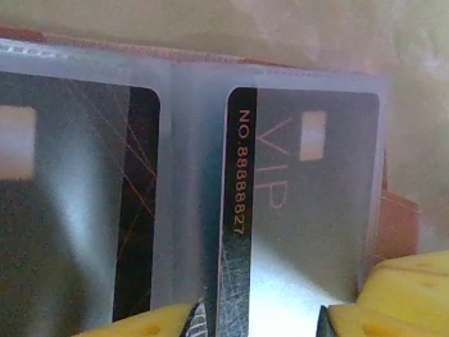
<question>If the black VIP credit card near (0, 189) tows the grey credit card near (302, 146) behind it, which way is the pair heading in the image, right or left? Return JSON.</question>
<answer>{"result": "left"}</answer>
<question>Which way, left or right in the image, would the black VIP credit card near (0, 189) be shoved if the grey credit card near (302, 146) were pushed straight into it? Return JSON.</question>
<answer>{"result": "left"}</answer>
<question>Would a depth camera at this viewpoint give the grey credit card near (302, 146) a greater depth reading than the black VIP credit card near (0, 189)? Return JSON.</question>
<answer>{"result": "yes"}</answer>
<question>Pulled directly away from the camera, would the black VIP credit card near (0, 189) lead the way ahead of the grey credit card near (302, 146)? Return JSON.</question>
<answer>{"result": "no"}</answer>
